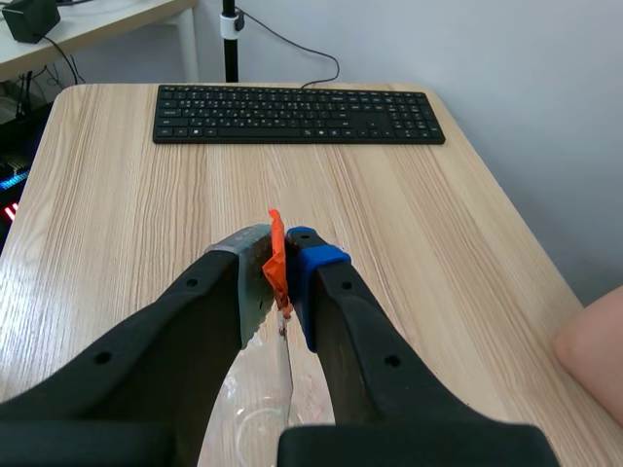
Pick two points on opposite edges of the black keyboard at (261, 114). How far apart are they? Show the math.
Physical size ≈ 41.3 cm
Opposite edges: (155, 114), (434, 114)
Size in pixels = 434 - 155 = 279 px
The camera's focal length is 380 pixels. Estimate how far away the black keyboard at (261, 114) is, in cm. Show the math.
Distance from the camera = focal length × physical size / size in pixels = 380 × 41.3 / 279 = 56.3 cm
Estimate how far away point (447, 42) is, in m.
0.61
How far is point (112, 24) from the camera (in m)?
0.68
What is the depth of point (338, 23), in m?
0.69
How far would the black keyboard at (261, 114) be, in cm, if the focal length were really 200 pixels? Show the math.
Distance from the camera = focal length × physical size / size in pixels = 200 × 41.3 / 279 = 29.6 cm
